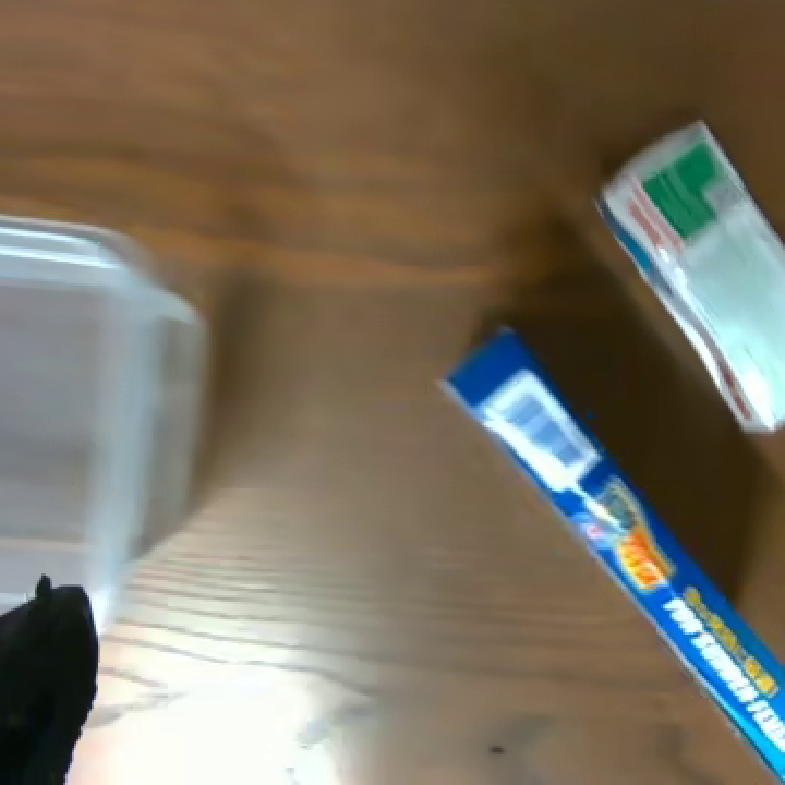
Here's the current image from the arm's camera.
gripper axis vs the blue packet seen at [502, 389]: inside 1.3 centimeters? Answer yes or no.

No

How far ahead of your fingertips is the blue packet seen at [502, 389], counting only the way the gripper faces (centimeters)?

I'd say 12.2 centimeters.

